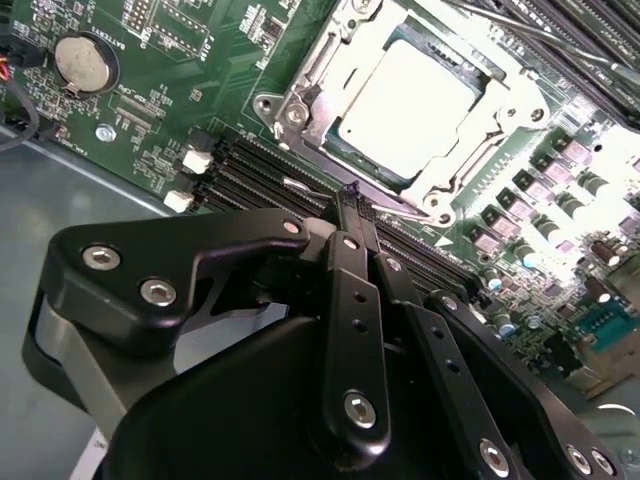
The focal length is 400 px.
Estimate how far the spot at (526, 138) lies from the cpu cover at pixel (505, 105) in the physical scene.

Around 2.2 centimetres, point to point.

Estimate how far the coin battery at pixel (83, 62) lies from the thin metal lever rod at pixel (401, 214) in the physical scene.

Around 14.3 centimetres, point to point.

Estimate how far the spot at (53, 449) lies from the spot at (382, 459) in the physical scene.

Around 29.8 centimetres, point to point.

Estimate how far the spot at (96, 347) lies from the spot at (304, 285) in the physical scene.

Around 5.7 centimetres, point to point.

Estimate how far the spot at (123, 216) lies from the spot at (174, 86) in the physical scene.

Around 5.8 centimetres, point to point.

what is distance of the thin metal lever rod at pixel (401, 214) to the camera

Depth: 18.1 centimetres.

